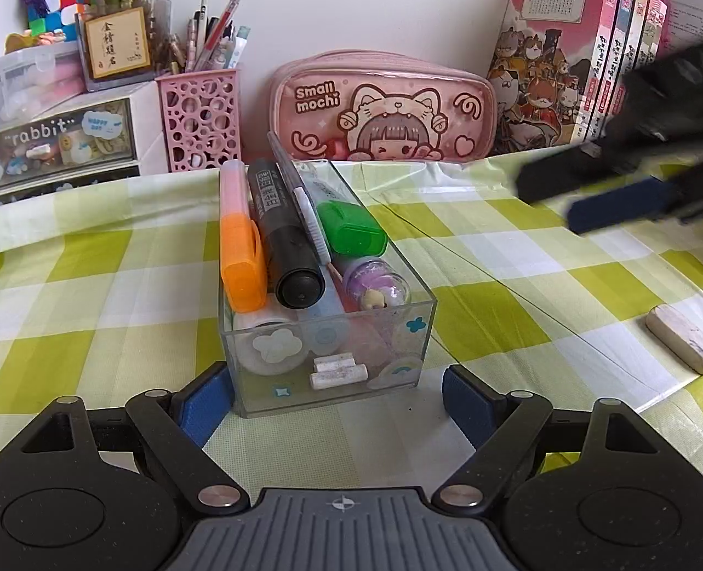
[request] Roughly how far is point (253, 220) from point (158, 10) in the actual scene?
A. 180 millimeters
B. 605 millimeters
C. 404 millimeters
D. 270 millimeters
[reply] D. 270 millimeters
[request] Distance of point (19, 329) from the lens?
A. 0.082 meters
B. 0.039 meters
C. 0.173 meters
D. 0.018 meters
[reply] C. 0.173 meters
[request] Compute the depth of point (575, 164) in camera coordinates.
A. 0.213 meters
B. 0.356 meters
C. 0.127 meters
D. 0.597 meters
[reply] C. 0.127 meters
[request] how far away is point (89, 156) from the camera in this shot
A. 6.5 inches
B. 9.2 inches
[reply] B. 9.2 inches
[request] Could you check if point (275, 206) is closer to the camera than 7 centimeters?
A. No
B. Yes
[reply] A. No
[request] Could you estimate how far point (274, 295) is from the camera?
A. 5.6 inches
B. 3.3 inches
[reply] A. 5.6 inches
